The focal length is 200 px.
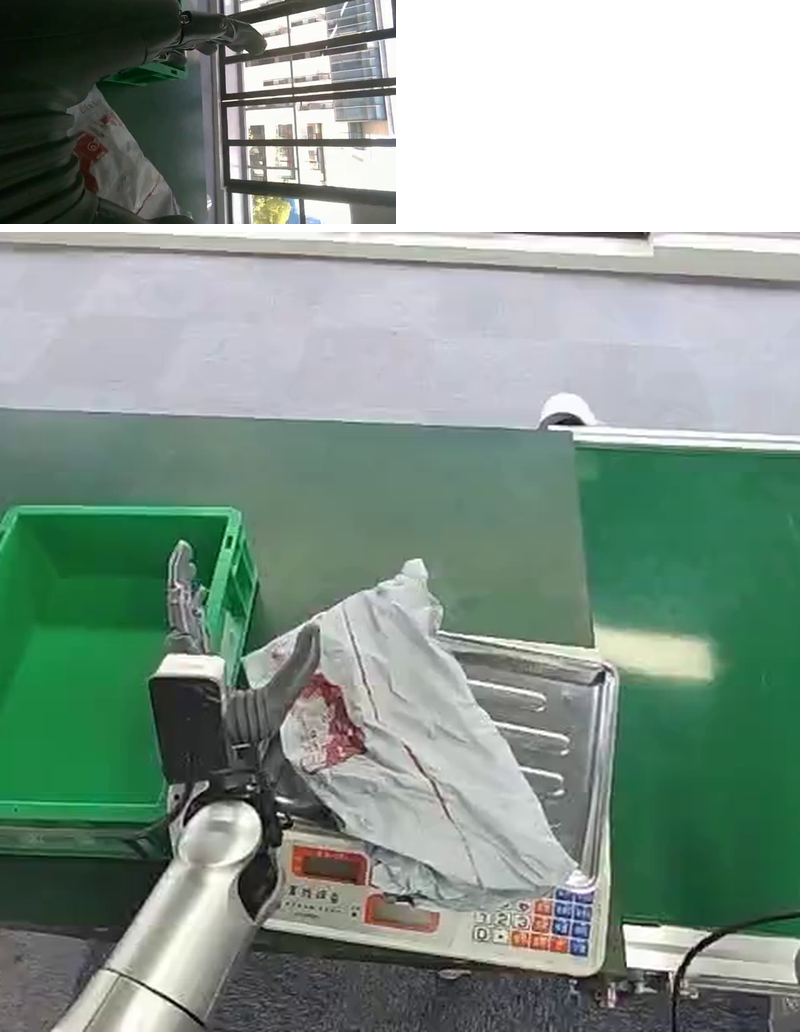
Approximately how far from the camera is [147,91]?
0.464m

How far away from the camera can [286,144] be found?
96.15 inches

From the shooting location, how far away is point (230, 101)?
2.835 m

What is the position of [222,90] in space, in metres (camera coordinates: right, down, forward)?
(0.339, -0.302, 2.787)

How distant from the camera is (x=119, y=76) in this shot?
0.355m

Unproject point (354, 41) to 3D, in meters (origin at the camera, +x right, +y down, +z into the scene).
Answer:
(1.745, -0.794, 2.216)

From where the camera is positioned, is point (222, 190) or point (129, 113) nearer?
point (129, 113)

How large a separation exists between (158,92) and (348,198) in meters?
2.199

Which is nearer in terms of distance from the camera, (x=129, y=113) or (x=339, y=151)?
(x=129, y=113)

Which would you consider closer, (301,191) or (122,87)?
(122,87)

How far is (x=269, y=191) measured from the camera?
7.481 feet

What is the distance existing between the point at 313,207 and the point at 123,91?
7.803ft

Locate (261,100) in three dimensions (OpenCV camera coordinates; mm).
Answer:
(844, -148, 2684)

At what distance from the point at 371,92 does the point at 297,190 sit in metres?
1.323

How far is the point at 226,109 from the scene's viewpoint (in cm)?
283.2

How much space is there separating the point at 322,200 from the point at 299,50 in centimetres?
173.8

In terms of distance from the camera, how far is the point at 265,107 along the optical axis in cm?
272.2

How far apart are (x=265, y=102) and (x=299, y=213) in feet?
4.430

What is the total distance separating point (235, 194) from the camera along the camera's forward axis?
8.194ft

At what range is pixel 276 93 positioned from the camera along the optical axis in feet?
8.547

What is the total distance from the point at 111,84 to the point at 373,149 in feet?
8.617
